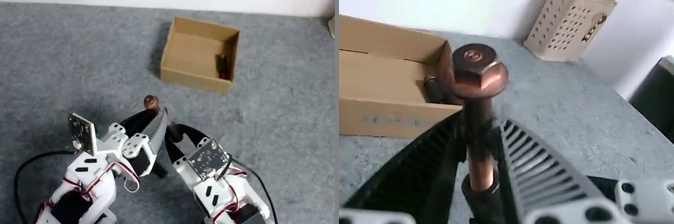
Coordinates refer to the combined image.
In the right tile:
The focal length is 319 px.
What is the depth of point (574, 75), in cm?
68.0
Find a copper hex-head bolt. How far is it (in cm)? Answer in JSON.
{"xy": [479, 65], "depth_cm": 10.1}
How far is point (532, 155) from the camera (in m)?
0.099
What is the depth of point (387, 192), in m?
0.085
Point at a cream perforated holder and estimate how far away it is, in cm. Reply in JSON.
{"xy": [569, 26], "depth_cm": 61.8}
